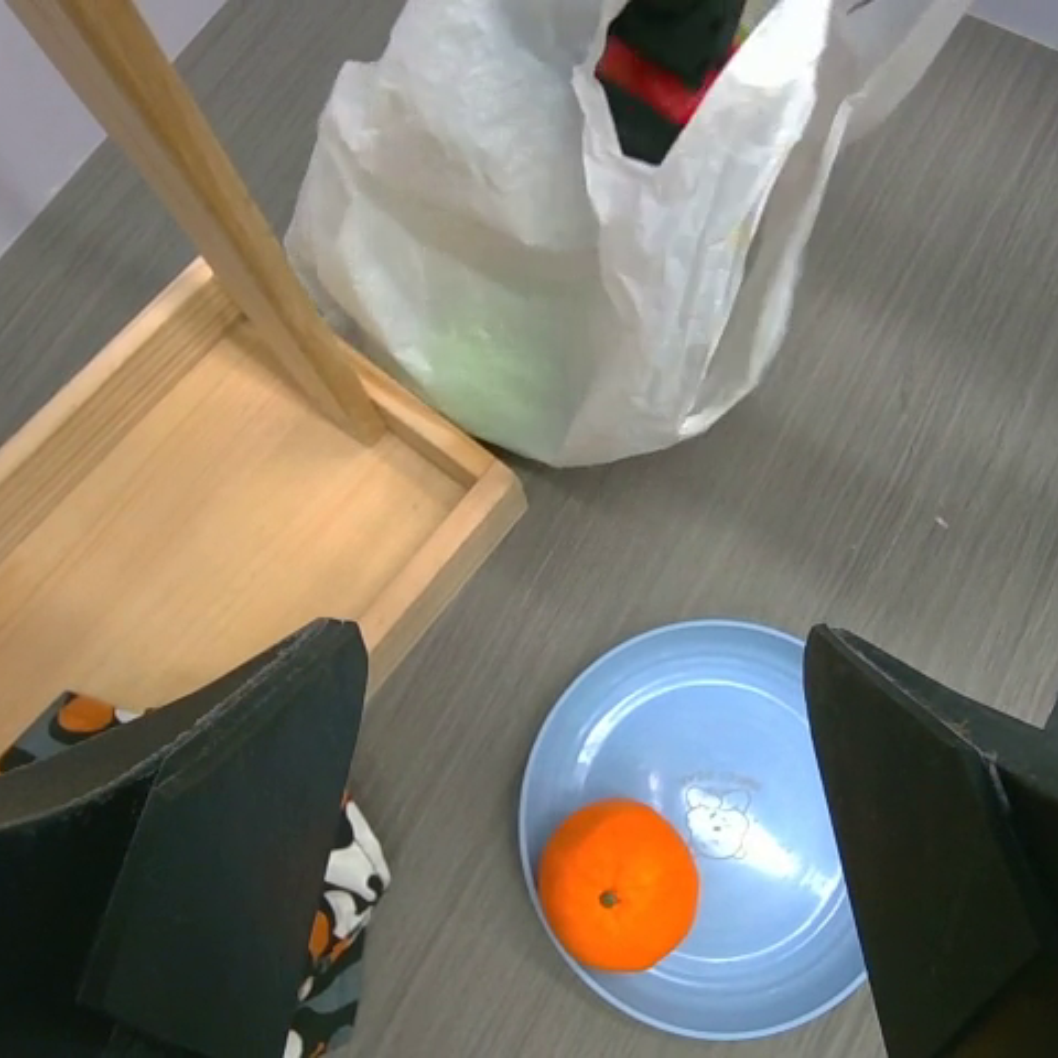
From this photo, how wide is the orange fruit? about 0.073 m
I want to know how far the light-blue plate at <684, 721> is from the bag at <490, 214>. about 0.271 m
